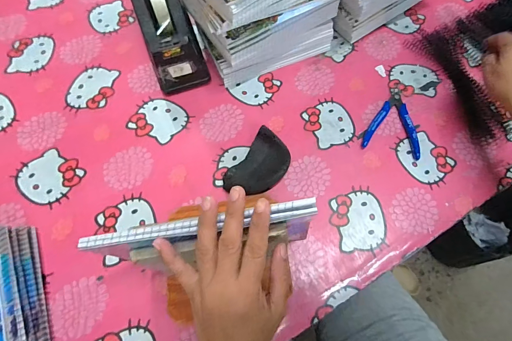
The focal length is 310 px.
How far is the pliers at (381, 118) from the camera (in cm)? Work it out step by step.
Edge pixels: (391, 89), (416, 161)
Actual size across the view ~ 12.0 cm
Size in pixels = sqrt((416 - 391)**2 + (161 - 89)**2) = 76 px
Depth = focal length * actual size / size in pixels = 310 * 12.0 / 76 = 48.9 cm
